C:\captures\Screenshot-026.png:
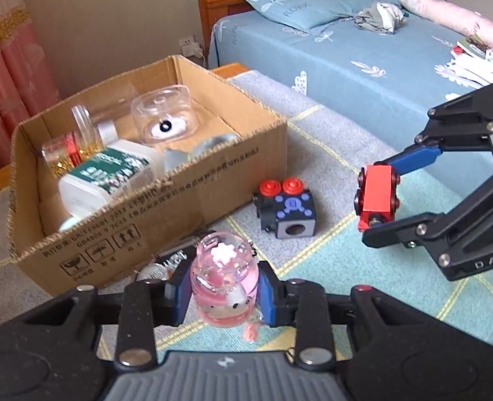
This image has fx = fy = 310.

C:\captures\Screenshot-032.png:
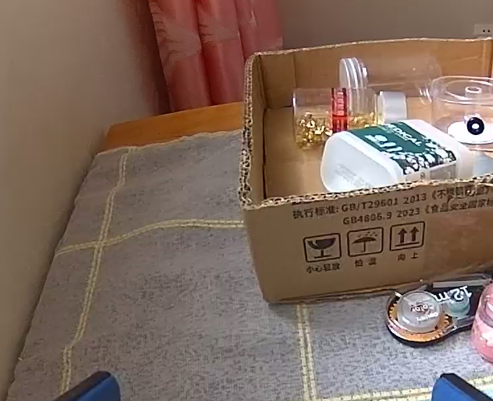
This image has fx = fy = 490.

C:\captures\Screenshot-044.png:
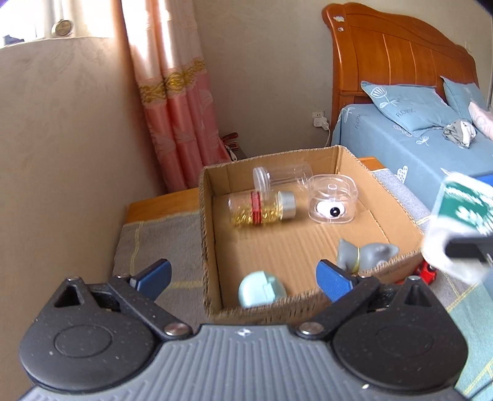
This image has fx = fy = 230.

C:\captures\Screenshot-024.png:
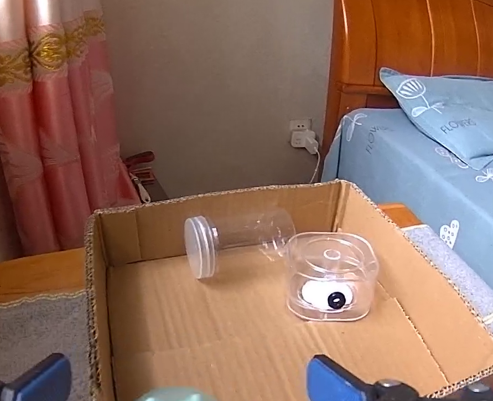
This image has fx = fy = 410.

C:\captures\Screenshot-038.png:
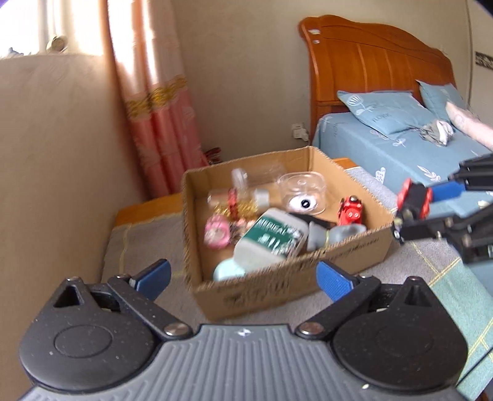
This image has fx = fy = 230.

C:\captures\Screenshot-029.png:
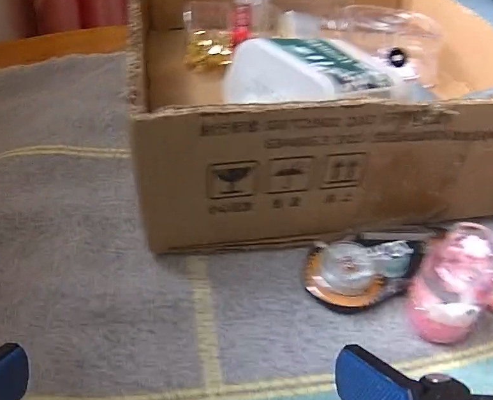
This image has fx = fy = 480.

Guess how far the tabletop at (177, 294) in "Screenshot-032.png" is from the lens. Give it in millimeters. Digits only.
316
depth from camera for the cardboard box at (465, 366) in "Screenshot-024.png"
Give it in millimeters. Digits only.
251
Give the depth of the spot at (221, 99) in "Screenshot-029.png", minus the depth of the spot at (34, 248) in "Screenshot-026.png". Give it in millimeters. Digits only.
117
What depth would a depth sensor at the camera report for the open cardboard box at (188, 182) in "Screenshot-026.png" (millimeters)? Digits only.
232
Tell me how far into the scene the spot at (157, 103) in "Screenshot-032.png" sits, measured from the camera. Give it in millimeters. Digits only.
790
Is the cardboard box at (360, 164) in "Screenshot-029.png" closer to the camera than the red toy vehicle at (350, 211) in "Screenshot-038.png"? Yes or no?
yes
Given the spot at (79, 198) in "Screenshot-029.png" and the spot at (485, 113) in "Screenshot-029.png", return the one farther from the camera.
spot at (79, 198) in "Screenshot-029.png"
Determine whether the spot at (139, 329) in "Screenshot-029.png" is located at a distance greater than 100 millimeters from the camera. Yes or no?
yes
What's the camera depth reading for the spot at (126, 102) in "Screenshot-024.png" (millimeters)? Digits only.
1236
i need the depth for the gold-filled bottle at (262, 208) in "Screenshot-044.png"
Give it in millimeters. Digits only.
315
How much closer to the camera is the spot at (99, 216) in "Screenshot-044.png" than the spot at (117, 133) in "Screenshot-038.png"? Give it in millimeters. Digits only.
204
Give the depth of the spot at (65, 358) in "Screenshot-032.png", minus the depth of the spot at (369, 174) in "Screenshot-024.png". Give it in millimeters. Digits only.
-876
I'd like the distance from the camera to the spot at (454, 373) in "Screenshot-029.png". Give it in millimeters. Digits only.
184
